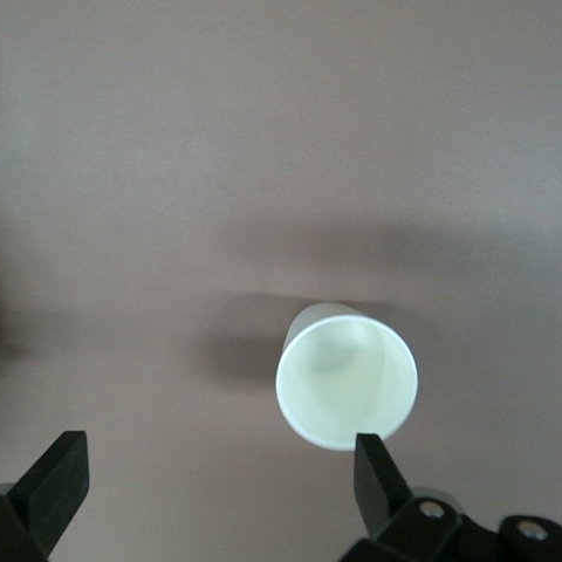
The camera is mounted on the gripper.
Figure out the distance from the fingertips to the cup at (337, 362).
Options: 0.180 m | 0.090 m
0.180 m
